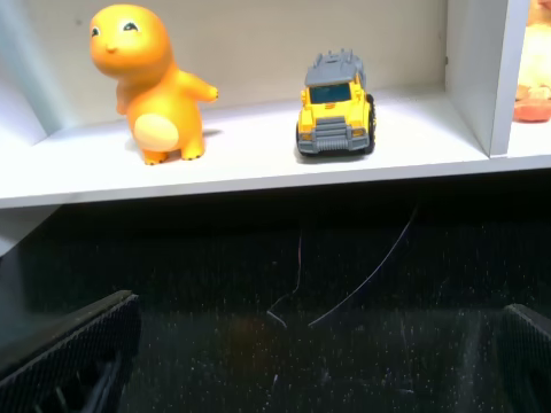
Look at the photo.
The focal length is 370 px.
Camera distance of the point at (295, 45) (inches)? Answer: Roughly 17.0 inches
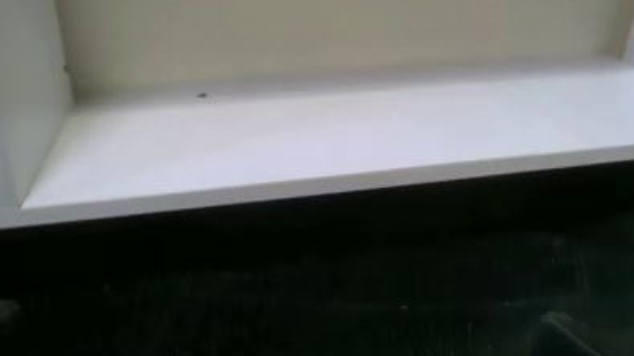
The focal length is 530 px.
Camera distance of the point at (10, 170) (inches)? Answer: Roughly 11.0 inches
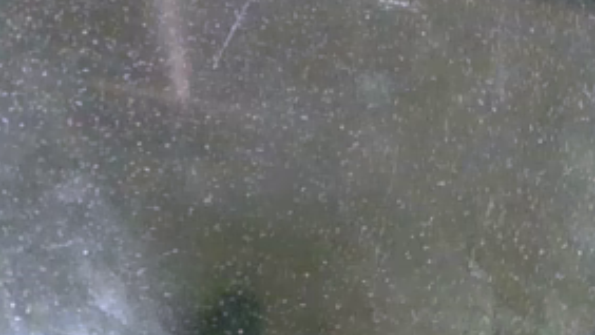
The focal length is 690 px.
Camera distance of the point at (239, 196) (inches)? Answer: Roughly 10.1 inches
